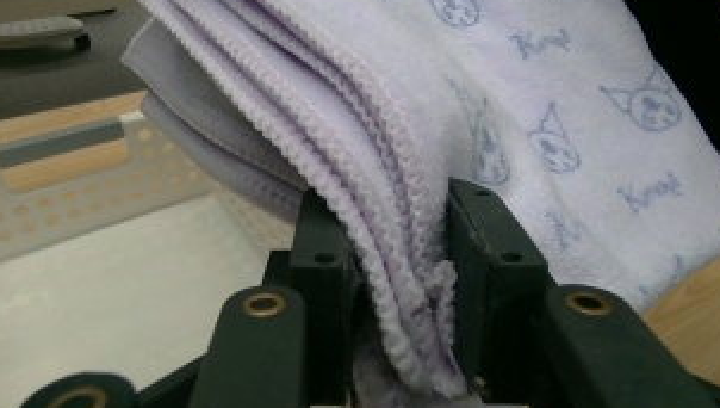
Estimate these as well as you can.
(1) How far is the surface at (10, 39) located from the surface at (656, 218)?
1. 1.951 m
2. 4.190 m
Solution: 1.
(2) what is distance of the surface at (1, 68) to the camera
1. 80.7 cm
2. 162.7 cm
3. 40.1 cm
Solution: 2.
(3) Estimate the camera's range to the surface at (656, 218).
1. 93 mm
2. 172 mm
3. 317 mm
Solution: 2.
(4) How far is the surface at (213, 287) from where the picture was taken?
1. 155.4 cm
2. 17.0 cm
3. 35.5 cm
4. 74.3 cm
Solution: 3.
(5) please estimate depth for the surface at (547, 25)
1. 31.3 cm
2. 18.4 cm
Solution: 2.
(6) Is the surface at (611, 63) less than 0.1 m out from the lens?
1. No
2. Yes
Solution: 1.
